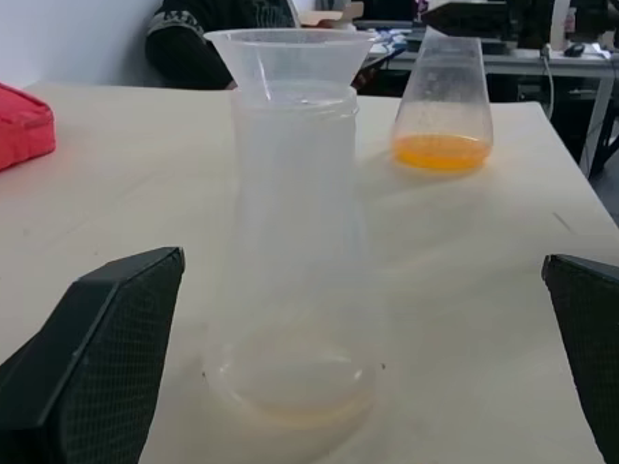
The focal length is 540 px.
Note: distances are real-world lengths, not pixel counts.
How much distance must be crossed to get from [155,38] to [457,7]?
746mm

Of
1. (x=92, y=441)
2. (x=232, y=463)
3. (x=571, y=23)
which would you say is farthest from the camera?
(x=571, y=23)

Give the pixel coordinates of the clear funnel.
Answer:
[289,53]

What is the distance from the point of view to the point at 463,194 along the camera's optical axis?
463mm

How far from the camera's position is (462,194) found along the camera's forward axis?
463 millimetres

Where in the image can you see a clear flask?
(443, 92)

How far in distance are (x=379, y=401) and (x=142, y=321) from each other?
0.18 meters

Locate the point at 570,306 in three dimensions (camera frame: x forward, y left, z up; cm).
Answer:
(9.2, -4.5, -1.3)

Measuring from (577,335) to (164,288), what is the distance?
0.231 ft

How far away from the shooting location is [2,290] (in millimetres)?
346

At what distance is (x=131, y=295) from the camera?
0.253 feet

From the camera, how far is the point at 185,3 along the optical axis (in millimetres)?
1057

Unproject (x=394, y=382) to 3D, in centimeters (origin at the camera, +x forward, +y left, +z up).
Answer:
(25.4, -4.0, -7.2)

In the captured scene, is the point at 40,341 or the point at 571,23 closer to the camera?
the point at 40,341

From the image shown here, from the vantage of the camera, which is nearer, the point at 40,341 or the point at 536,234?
the point at 40,341

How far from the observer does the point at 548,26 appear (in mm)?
393

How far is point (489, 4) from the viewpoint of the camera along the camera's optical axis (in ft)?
1.34

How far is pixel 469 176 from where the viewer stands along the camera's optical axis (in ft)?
1.62

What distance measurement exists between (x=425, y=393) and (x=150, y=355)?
19.0 cm
